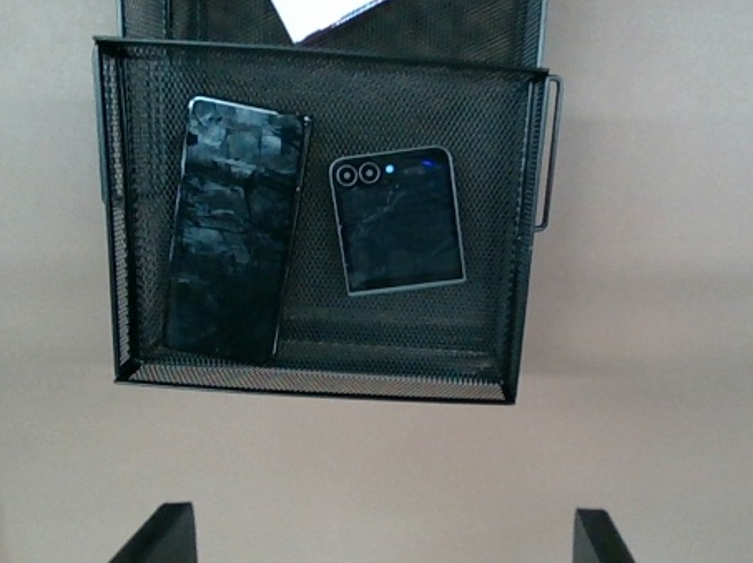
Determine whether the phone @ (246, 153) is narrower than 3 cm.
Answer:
no
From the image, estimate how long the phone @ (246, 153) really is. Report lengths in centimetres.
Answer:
My estimate is 15.7 cm.
